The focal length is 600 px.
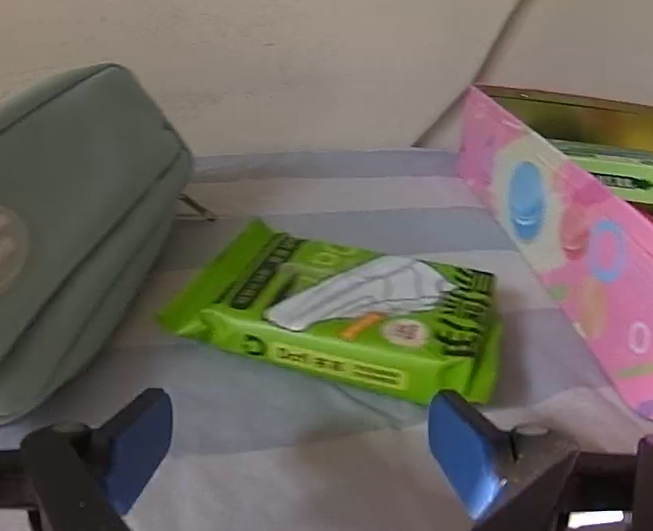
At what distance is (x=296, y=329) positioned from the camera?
21.9cm

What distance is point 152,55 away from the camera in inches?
15.68

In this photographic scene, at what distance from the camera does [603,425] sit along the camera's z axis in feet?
0.703

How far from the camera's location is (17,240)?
0.195m

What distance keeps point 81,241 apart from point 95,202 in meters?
0.024

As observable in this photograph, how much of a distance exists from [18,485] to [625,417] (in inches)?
8.66

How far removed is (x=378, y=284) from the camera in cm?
24.7

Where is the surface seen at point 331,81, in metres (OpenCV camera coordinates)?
(0.004, -0.143, 0.453)

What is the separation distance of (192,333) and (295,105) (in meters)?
0.272

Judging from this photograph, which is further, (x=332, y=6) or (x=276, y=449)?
(x=332, y=6)

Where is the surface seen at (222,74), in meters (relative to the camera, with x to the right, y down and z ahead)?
(-0.076, -0.141, 0.423)

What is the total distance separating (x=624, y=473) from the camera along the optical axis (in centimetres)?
8.8

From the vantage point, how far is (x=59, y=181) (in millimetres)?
225

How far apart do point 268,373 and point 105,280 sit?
0.242ft

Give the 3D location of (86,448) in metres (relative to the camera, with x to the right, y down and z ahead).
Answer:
(-0.042, 0.033, 0.097)

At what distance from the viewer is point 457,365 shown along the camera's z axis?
0.206 meters

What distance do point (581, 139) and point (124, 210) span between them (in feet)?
1.234

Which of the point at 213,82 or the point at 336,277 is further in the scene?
the point at 213,82

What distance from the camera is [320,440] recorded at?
20.1 cm

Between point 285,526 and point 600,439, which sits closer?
point 285,526

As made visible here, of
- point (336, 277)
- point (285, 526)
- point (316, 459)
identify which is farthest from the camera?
point (336, 277)

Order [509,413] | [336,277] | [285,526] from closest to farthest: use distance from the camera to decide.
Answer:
[285,526] → [509,413] → [336,277]

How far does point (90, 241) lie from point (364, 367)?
0.118m
